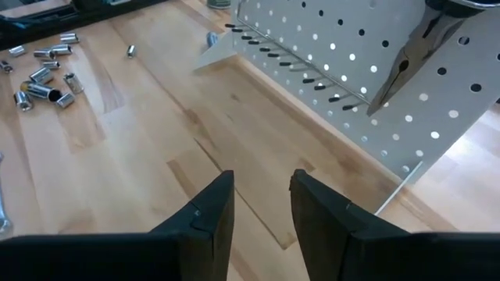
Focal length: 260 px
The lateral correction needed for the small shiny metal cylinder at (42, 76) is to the left.
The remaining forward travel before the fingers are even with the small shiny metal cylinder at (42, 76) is 302 mm.
